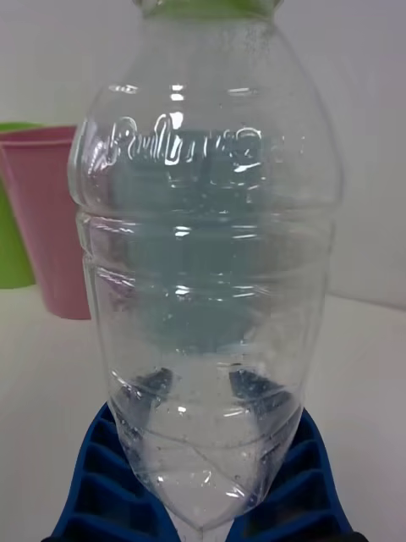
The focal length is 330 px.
Of the spot at pixel x=33, y=298 and the spot at pixel x=359, y=122, the one in front from the camera's view is the spot at pixel x=359, y=122.
In camera coordinates, the spot at pixel x=336, y=471 has a depth of 253 millimetres.
distance from the spot at pixel x=41, y=441 to the spot at pixel x=24, y=212 is roughly 235 millimetres
The spot at pixel x=42, y=55 is at a depth of 535 millimetres.
Measured point to point, the spot at pixel x=33, y=298 and the spot at pixel x=364, y=146 are 464 millimetres apart.
